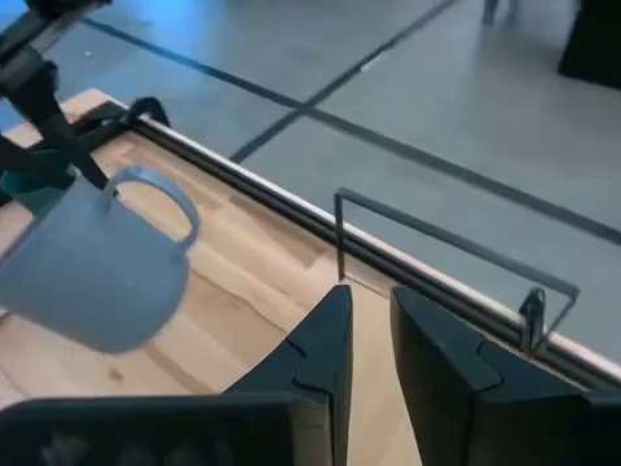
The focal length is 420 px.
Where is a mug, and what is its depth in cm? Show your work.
Location: (88, 276)
Edge pixels: (59, 333), (140, 165)
Span in the image = √((140 − 59)² + (333 − 165)²) = 187 px
Physical span ≈ 10.7 cm
Distance = focal length × physical span ÷ span in the image = 420 × 10.7 ÷ 187 = 24.0 cm
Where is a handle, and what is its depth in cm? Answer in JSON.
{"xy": [133, 174], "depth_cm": 23.3}
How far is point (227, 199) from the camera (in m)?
0.622
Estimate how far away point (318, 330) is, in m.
0.077
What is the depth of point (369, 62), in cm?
252.2
